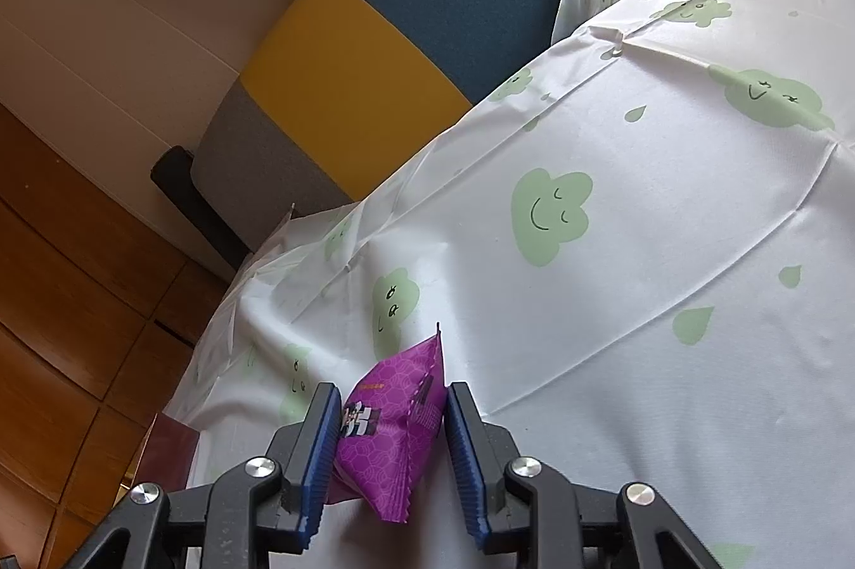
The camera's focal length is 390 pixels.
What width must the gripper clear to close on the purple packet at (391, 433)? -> 3.1 cm
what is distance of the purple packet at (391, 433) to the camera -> 10.3 cm
